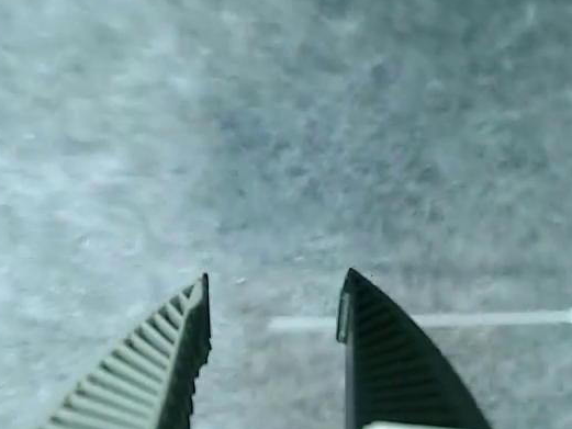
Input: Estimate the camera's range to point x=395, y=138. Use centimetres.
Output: 14.9 cm.
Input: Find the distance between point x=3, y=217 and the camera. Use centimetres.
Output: 14.9 cm.
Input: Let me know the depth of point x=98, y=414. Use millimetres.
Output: 85 mm.
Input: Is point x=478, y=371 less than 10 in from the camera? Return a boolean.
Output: True
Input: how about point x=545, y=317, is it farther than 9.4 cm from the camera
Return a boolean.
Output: True
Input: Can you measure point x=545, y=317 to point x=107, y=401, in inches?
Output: 5.9 in.
